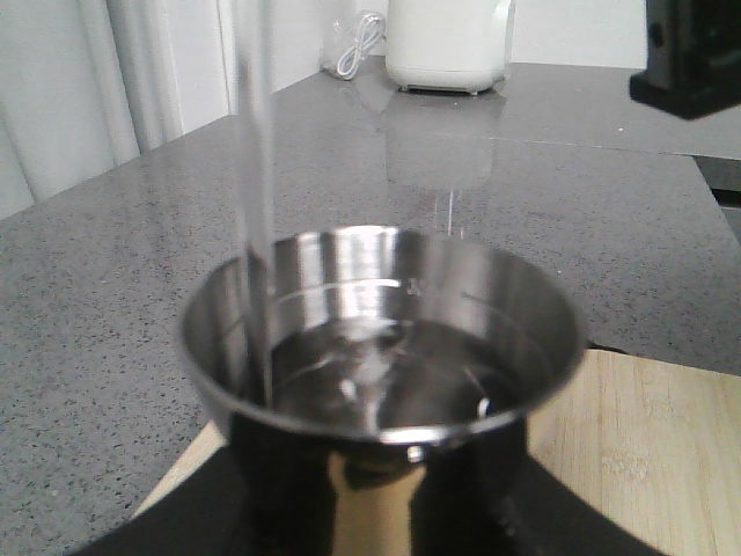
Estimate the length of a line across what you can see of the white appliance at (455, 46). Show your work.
Actual size ≈ 20.9 cm
Edge pixels: (387, 46), (510, 46)
Size in pixels = 510 - 387 = 123 px
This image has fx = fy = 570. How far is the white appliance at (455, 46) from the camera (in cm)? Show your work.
Distance = focal length * actual size / size in pixels = 570 * 20.9 / 123 = 96.9 cm
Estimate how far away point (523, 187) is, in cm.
60.8
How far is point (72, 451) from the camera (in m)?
0.282
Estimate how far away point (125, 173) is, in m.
0.631
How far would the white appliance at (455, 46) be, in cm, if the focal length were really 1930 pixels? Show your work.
Distance = focal length * actual size / size in pixels = 1930 * 20.9 / 123 = 327.9 cm
